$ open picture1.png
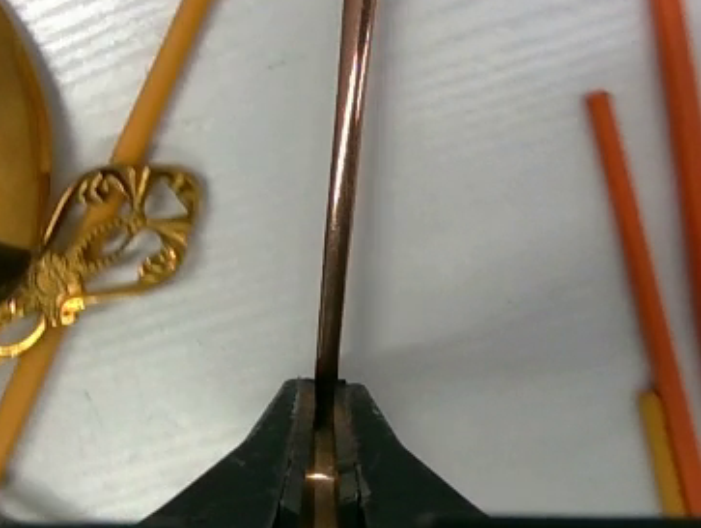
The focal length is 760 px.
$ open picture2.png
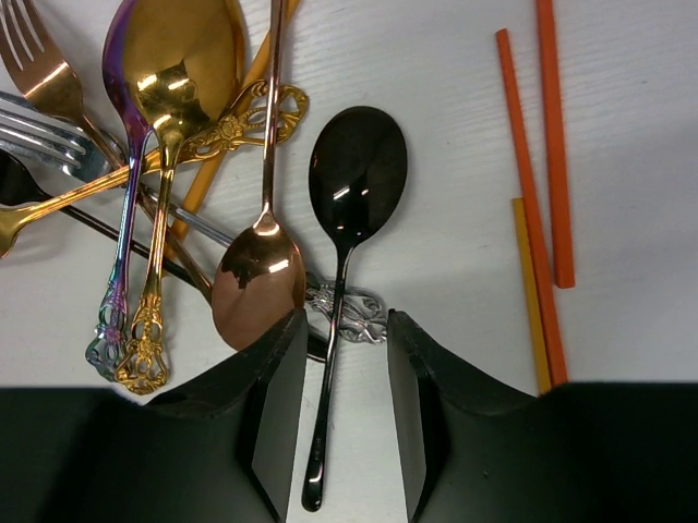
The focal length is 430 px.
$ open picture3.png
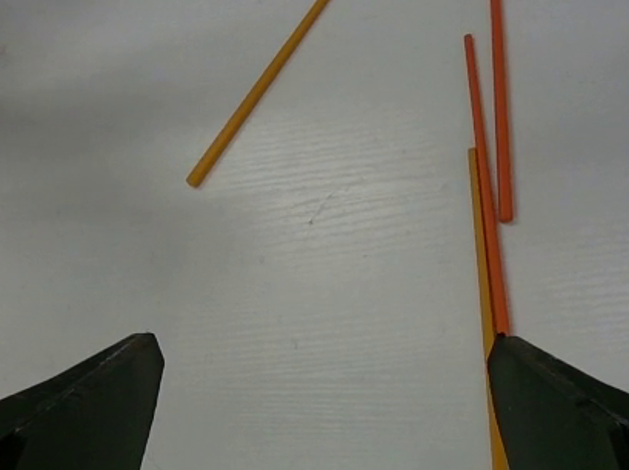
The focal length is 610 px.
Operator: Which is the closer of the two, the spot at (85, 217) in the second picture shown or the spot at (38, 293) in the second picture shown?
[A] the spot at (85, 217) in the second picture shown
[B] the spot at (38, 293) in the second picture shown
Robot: [A]
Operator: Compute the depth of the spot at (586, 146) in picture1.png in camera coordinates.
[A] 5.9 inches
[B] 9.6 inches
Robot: [A]
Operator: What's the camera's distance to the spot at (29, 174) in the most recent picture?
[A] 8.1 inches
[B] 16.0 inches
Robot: [B]
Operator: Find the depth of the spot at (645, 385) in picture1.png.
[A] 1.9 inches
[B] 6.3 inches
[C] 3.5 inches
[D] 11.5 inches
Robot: [B]
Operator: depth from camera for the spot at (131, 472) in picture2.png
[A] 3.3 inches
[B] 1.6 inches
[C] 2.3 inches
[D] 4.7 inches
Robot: [B]
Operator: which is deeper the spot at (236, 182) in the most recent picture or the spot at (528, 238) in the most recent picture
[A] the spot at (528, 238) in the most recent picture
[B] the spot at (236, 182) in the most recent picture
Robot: [B]
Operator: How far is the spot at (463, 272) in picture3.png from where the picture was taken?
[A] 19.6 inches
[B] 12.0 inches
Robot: [B]
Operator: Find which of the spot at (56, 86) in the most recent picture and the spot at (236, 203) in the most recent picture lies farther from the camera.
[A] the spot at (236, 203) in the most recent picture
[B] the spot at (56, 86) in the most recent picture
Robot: [B]
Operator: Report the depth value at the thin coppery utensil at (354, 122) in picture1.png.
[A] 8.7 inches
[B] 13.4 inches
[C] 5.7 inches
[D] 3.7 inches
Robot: [C]
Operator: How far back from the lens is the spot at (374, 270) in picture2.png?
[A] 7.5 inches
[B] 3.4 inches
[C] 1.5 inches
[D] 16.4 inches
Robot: [A]
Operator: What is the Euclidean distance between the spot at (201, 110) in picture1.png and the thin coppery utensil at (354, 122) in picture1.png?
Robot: 1.2 inches
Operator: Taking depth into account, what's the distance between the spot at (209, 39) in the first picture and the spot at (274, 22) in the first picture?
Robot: 0.5 inches
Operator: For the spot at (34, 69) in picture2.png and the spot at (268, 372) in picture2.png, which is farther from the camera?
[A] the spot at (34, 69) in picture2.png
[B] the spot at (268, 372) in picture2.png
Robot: [A]
